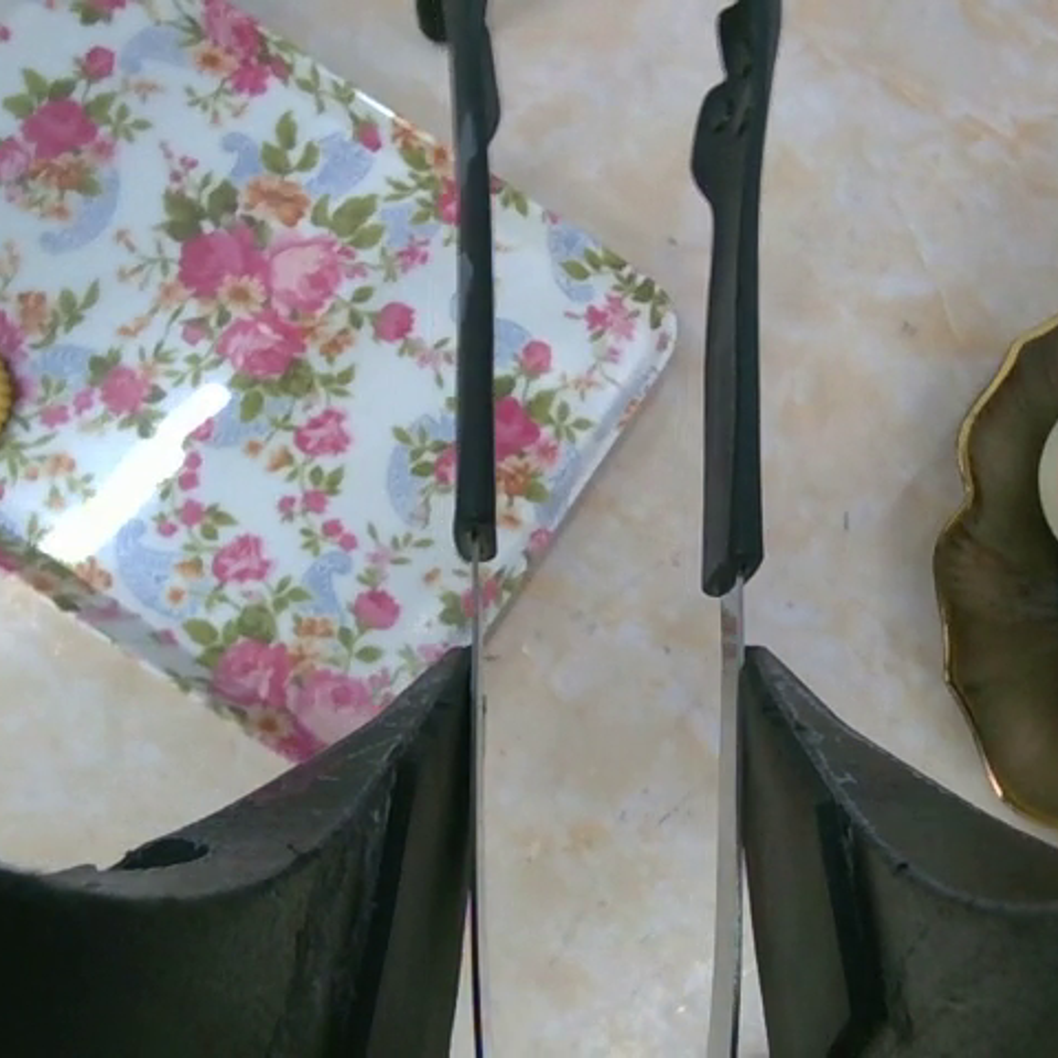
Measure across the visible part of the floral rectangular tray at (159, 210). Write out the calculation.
Real size ≈ 21.5 cm
Opposite edges: (0, 564), (325, 70)
Size in the image = √((325 − 0)² + (564 − 70)²) = 591 px
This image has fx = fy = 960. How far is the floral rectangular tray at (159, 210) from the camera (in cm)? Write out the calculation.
Distance = focal length × real size ÷ size in the image = 960 × 21.5 ÷ 591 = 34.9 cm
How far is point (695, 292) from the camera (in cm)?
37.5
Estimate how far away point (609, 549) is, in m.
0.354
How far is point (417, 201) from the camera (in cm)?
36.6
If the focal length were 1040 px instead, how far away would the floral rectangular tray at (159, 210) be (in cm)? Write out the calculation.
Distance = focal length × real size ÷ size in the image = 1040 × 21.5 ÷ 591 = 37.8 cm
